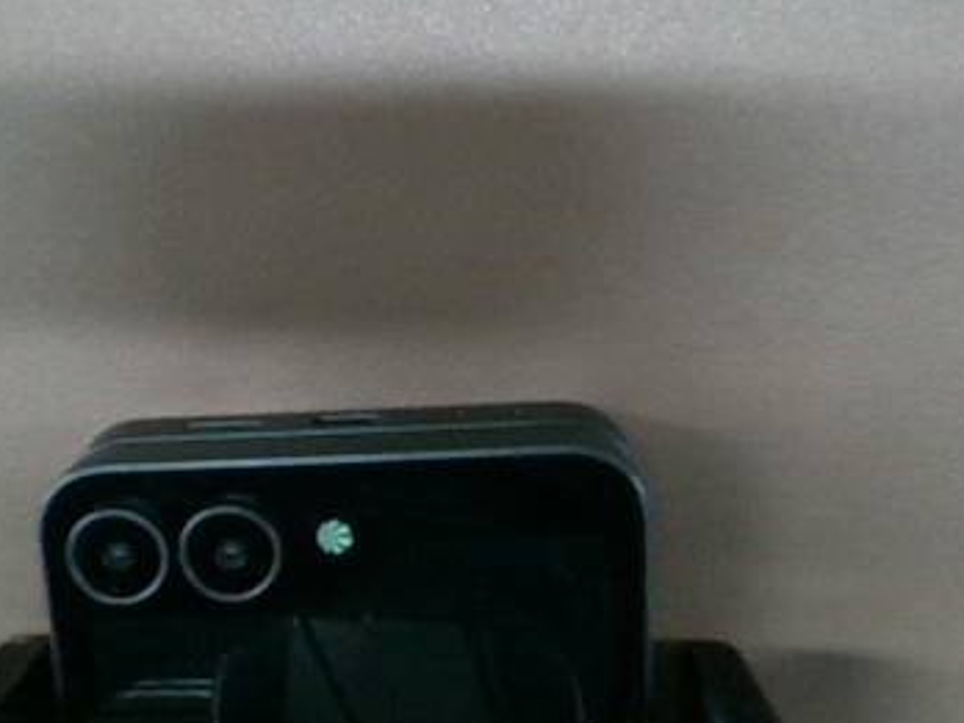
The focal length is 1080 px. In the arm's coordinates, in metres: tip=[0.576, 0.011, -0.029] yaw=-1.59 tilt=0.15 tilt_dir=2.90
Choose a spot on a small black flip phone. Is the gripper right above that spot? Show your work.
Small black flip phone: at (353, 702)
Spot straight below the gripper: (367, 672)
Offset right in the picture ≈ 0.002 m
Offset up in the picture ≈ 0.017 m (measured in the arm's xy plane; from this camera angle, the point appears below the landing spot)
Picture right, in the arm's axes = (cos(yaw), sin(yaw)) = (cos(-1.59), sin(-1.59)) = (-0.019, -1.000)
Picture up, in the arm's axes = (-sin(yaw), cos(yaw)) = (1.000, -0.019)
Move = offset right · picture right + offset up · picture up = 0.002 · (-0.019, -1.000) + 0.017 · (1.000, -0.019) = (0.017, -0.002) m
Goal = tip + move = (0.576, 0.011) + (0.017, -0.002) = (0.593, 0.009) m
Length of the move = √(0.017² + (-0.002)²) = 0.017 m
Lined up (within 0.02 m)? 0.017 < 0.02, so yes
